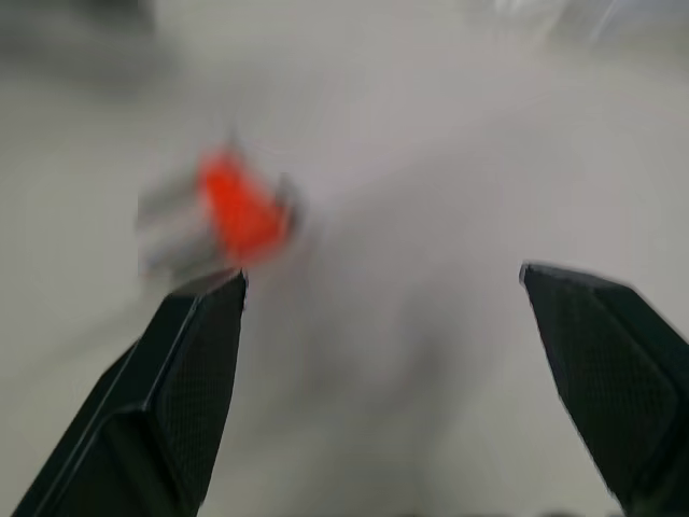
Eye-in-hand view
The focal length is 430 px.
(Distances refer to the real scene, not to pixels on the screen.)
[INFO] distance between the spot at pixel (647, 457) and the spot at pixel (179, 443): 7.0 centimetres
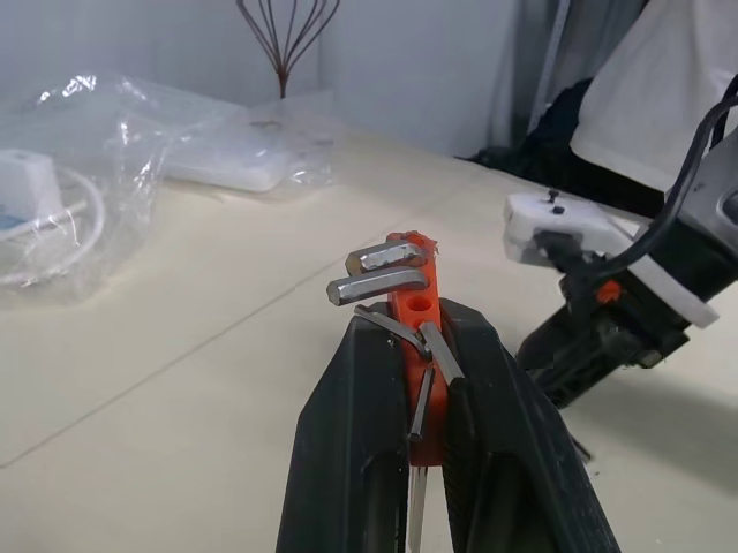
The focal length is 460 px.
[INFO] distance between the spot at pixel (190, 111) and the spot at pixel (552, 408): 47.5 centimetres
